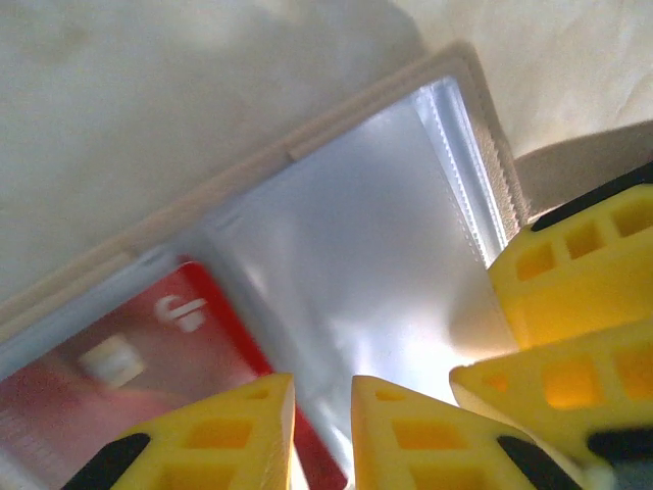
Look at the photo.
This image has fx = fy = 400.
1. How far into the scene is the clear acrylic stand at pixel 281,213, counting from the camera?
not visible
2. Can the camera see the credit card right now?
yes
